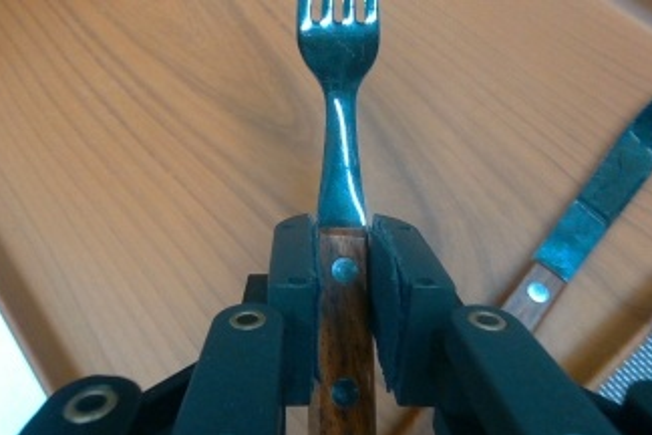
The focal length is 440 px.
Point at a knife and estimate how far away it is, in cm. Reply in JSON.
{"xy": [640, 146], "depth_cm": 15.3}
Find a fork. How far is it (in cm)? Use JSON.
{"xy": [339, 43], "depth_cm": 10.8}
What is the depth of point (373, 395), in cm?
9.1
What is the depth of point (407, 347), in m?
0.077
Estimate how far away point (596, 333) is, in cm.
13.6
